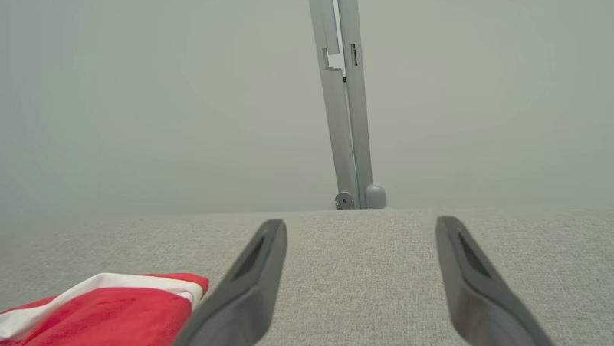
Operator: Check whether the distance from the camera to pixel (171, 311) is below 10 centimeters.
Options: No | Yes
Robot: No
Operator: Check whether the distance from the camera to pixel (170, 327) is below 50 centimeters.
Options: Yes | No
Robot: Yes
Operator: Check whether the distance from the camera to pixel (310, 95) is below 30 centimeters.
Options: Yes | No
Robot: No
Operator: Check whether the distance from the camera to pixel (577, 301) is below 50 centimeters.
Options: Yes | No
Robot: Yes
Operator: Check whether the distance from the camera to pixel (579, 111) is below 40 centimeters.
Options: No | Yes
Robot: No
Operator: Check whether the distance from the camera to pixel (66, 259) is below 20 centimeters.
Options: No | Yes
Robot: No
